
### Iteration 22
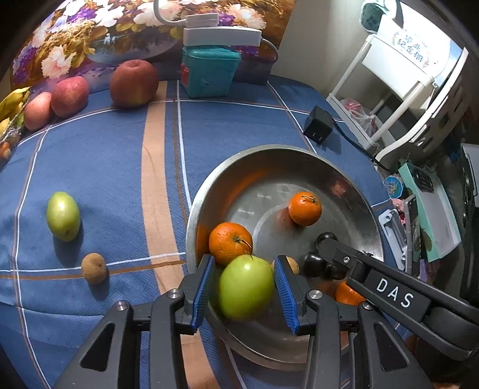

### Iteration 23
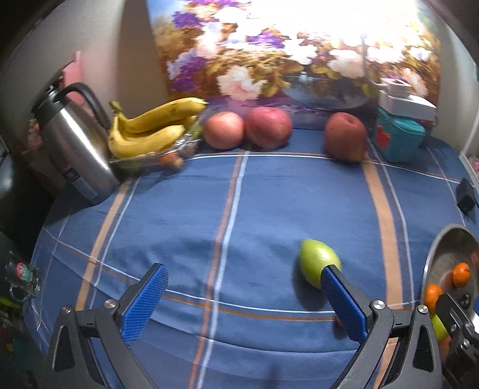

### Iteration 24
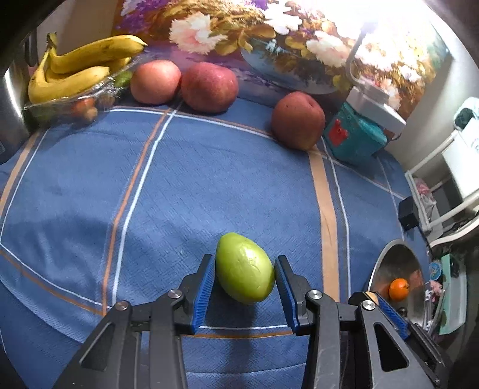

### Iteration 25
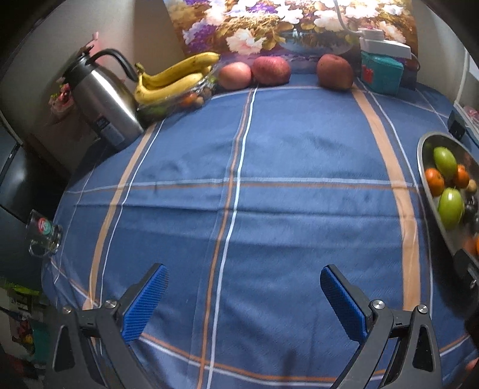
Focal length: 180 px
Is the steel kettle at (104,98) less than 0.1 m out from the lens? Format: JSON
{"value": false}
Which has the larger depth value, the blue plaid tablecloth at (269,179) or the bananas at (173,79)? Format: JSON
{"value": "bananas"}
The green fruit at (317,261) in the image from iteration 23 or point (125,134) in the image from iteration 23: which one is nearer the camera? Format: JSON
{"value": "green fruit at (317,261) in the image from iteration 23"}
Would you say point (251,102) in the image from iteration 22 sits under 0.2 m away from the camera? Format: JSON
{"value": false}
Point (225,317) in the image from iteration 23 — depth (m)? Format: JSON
{"value_m": 0.168}
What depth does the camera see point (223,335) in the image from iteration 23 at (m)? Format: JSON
{"value_m": 0.157}
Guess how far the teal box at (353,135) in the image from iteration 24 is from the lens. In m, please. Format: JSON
{"value_m": 0.224}
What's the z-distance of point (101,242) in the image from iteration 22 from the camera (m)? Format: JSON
{"value_m": 0.129}
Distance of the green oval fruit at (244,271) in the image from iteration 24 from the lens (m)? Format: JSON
{"value_m": 0.114}
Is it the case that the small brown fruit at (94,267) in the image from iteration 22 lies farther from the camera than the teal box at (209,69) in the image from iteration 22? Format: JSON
{"value": false}
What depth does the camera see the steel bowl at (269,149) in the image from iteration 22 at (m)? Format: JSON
{"value_m": 0.189}
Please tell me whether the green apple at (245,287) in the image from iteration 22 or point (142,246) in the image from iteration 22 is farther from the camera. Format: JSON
{"value": "point (142,246) in the image from iteration 22"}
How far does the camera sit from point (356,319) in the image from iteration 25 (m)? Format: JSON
{"value_m": 0.060}
